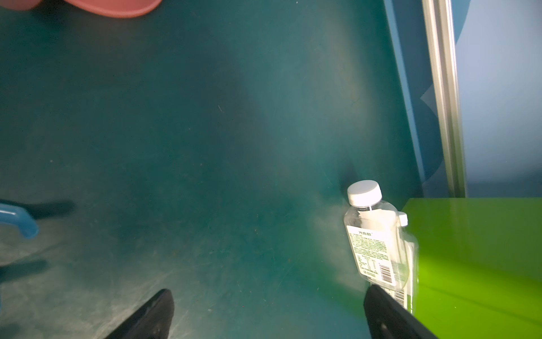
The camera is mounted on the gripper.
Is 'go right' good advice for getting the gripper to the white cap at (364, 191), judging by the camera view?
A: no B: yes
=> B
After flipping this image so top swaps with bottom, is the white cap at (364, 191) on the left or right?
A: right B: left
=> A
